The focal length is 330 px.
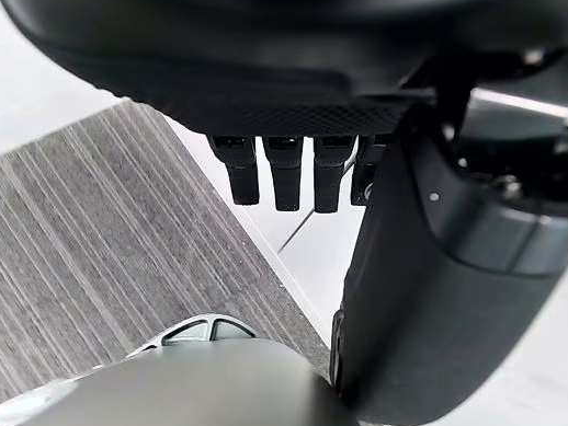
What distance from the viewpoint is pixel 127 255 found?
617 mm

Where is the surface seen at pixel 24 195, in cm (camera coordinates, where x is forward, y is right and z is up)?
(62.0, -45.3, 2.9)

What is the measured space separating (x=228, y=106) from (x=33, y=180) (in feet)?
2.309

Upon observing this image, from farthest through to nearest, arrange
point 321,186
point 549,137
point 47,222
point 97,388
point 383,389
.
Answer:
point 47,222 > point 321,186 > point 97,388 > point 383,389 > point 549,137

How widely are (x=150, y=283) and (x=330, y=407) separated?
0.593m

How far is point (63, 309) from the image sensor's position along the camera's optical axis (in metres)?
0.577

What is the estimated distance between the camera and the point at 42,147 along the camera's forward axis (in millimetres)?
643

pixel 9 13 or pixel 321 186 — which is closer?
pixel 9 13

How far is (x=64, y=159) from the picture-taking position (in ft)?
2.126

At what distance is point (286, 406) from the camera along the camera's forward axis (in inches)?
3.15

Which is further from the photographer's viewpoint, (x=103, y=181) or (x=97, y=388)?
(x=103, y=181)

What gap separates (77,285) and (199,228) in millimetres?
221

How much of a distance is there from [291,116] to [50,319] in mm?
657

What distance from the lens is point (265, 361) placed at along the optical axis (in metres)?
0.099

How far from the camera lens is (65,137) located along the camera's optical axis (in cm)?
65.6

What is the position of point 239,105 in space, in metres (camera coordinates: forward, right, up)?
(0.075, -0.009, 0.024)

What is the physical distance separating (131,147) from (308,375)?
68.3cm

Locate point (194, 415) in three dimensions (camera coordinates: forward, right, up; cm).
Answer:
(8.3, -2.2, -5.2)

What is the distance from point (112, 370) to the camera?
0.406 ft

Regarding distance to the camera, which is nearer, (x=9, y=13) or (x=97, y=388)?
(x=9, y=13)

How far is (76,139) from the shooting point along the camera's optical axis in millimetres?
659

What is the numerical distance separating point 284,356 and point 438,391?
0.171 ft

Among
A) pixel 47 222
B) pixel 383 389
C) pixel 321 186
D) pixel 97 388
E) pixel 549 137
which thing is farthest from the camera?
pixel 47 222
